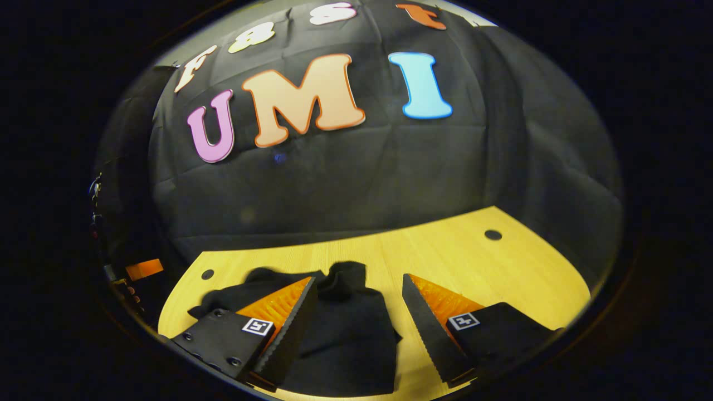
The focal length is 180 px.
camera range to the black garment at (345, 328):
25.0 cm.
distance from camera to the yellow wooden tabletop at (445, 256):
39.8 cm.
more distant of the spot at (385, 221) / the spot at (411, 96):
The spot at (385, 221).
